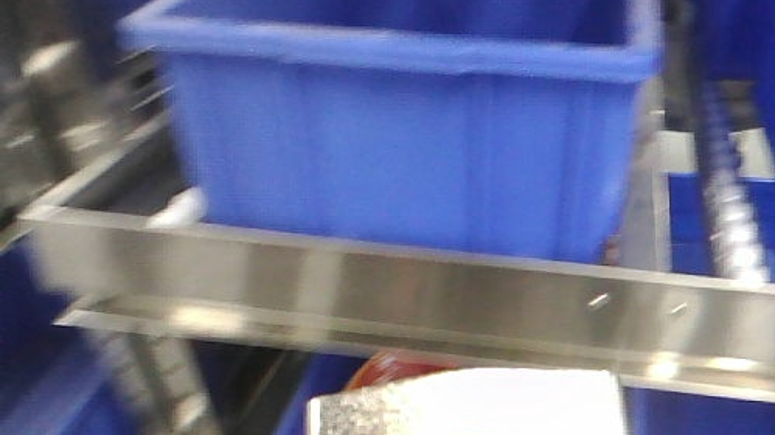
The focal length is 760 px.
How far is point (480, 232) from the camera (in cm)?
56.4
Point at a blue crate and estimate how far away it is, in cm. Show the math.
Pixel: (446, 107)
Endpoints: (174, 114), (635, 114)
Span in the image = 635 - 174 = 461 px
Real span ≈ 32.7 cm
Distance from the camera = focal length × real span / span in the image = 760 × 32.7 / 461 = 53.9 cm
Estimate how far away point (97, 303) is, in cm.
65.1
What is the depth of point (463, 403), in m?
0.118
